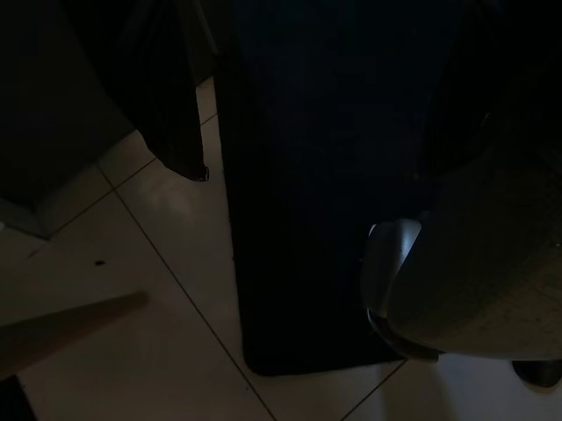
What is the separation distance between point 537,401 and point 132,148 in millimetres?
870

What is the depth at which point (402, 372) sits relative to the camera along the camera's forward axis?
0.56 metres

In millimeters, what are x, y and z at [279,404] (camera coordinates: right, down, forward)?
(-5, 308, 564)

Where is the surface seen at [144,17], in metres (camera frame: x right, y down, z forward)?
(-0.027, -0.038, 0.066)

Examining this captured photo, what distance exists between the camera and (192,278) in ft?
2.12

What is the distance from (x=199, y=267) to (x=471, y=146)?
2.012ft

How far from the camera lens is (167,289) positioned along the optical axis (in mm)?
642

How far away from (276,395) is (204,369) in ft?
0.42

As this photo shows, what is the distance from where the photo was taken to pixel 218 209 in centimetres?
69.4

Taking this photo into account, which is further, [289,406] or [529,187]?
[289,406]

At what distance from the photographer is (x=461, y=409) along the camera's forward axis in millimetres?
528

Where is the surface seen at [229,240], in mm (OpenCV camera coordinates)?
(-102, 47, 671)

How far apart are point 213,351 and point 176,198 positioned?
299 millimetres

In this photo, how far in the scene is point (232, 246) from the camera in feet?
2.23

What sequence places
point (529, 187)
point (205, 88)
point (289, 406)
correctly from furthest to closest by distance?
point (205, 88) → point (289, 406) → point (529, 187)

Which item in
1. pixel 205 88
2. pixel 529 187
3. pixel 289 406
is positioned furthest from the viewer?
pixel 205 88

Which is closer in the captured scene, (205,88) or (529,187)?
(529,187)

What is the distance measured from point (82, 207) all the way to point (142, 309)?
0.884 ft

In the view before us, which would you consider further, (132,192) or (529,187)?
(132,192)

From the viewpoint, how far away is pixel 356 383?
56.7 centimetres

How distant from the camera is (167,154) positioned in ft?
0.30

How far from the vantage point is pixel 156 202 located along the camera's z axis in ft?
2.29

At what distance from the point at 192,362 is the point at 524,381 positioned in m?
0.53
